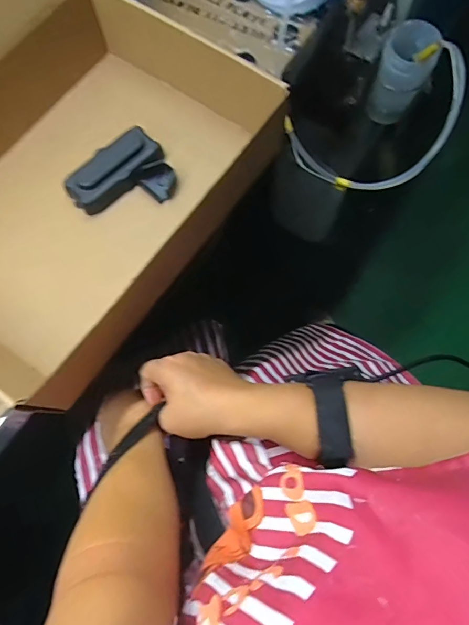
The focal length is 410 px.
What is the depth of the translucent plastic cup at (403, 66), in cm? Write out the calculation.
Endpoints: (426, 22), (376, 122)
Real span ≈ 17.1 cm
Span in the image = √((426 - 376)² + (122 - 22)²) = 112 px
Distance = focal length × real span / span in the image = 410 × 17.1 / 112 = 62.6 cm
